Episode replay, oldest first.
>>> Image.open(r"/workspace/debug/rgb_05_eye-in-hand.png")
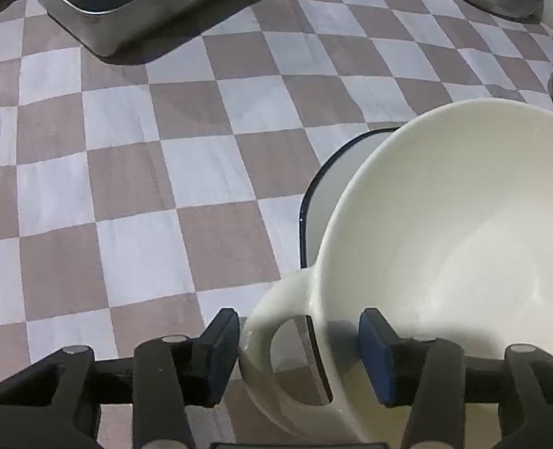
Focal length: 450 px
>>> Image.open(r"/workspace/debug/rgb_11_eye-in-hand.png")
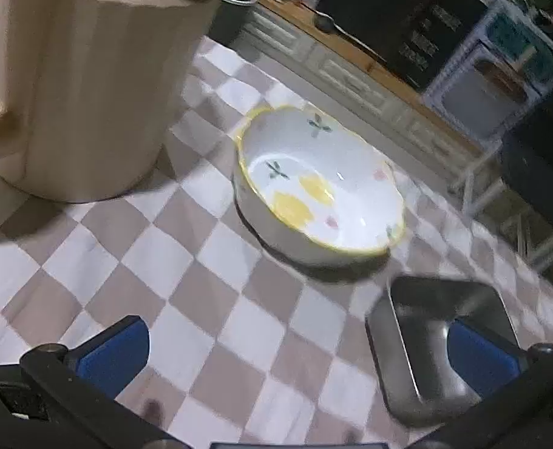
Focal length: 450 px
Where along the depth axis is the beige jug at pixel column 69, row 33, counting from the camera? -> Around 18.3 cm.
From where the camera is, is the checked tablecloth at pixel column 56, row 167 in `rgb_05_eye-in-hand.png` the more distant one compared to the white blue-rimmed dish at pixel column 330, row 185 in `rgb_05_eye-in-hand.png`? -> Yes.
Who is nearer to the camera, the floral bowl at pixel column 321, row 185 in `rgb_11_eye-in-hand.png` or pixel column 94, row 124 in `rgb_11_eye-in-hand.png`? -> Pixel column 94, row 124 in `rgb_11_eye-in-hand.png`.
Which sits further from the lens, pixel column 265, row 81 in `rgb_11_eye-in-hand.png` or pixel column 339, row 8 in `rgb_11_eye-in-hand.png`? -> Pixel column 339, row 8 in `rgb_11_eye-in-hand.png`.
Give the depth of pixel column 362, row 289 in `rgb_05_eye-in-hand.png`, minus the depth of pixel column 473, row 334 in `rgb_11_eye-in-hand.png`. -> 4.3 cm.
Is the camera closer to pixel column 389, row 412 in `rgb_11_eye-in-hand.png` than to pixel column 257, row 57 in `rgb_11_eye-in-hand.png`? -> Yes.
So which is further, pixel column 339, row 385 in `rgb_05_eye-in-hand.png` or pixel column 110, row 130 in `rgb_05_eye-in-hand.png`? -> Pixel column 110, row 130 in `rgb_05_eye-in-hand.png`.
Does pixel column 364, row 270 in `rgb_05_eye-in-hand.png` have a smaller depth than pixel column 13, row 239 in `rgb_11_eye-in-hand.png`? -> Yes.
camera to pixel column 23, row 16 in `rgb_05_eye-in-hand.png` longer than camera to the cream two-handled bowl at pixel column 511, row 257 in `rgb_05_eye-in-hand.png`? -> Yes.
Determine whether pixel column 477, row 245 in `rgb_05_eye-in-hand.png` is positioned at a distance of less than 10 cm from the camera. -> No.
